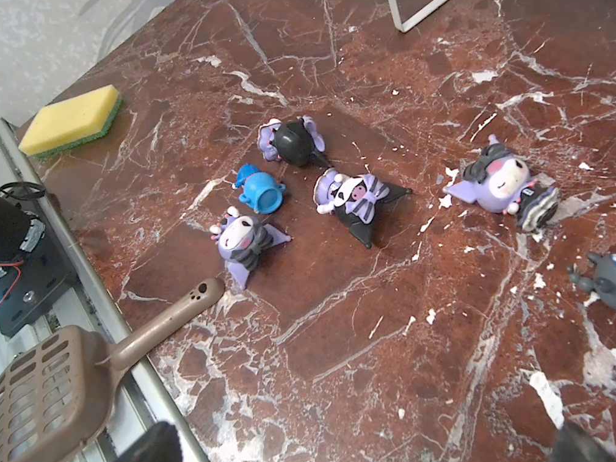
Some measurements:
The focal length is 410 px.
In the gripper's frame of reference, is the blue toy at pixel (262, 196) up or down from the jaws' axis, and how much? down 0.055 m
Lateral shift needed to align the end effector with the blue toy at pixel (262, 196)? left 0.074 m
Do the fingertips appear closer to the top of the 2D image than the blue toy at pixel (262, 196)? no
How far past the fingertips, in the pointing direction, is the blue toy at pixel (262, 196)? 0.238 m
